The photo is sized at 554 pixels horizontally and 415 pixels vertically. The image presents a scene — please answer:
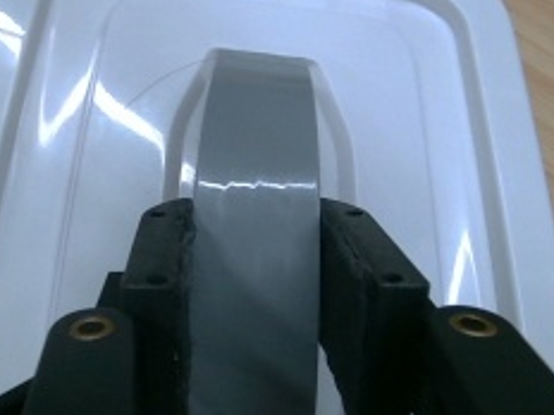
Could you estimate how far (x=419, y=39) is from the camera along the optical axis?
182mm

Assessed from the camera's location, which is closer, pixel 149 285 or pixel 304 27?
pixel 149 285

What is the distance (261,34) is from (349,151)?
0.155ft

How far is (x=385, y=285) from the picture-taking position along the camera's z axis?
75 millimetres

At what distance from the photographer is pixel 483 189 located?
0.559 feet

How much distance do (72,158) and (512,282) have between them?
5.15 inches

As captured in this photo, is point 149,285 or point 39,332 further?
point 39,332

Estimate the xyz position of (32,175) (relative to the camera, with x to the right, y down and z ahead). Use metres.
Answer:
(-0.066, -0.009, 0.132)

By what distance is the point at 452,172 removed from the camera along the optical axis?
17.0cm

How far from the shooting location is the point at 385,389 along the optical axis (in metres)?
0.08

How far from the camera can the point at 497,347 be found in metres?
0.07

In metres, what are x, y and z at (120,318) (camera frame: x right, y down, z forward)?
(-0.021, 0.015, 0.069)

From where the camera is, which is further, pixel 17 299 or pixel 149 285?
pixel 17 299

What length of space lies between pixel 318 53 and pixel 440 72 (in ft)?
0.14

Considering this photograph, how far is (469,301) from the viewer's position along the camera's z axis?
15.8 cm

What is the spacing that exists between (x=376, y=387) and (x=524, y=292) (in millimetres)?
98

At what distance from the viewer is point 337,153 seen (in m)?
0.16

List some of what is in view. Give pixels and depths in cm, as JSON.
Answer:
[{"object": "lid", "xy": [63, 158], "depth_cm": 13.6}]
